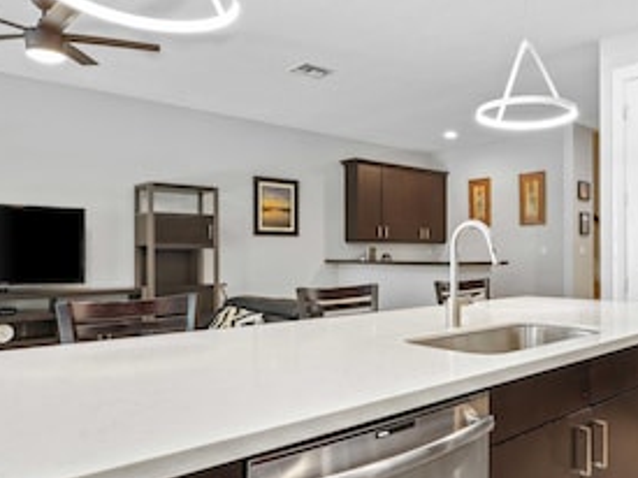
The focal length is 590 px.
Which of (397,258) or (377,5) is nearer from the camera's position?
(377,5)

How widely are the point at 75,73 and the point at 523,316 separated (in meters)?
4.53

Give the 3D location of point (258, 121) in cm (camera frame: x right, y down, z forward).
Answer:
(-59, -131, 693)

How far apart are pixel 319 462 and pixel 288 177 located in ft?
20.6

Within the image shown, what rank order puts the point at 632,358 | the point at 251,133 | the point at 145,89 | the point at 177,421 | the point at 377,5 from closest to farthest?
the point at 177,421 < the point at 632,358 < the point at 377,5 < the point at 145,89 < the point at 251,133

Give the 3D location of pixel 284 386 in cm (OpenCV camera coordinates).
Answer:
(-6, 30, 123)

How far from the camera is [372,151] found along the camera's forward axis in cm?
791

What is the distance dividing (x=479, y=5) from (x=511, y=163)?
417 centimetres

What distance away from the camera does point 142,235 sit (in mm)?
6032

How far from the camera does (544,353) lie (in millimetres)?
1442

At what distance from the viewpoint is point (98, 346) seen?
6.01 feet

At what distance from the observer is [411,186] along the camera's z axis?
794cm

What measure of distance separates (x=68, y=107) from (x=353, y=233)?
331 cm

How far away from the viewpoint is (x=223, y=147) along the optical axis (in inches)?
264

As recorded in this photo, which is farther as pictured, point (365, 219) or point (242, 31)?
point (365, 219)

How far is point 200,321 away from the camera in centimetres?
565

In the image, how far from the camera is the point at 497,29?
3.84 m

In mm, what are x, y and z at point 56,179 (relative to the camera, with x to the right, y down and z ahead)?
(-2221, -511, 5802)

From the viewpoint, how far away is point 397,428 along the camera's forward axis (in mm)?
1112

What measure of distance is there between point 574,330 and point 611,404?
0.41m

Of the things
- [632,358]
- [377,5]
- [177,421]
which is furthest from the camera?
[377,5]

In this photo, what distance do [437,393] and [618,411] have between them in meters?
0.87

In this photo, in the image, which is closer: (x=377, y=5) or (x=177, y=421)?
(x=177, y=421)
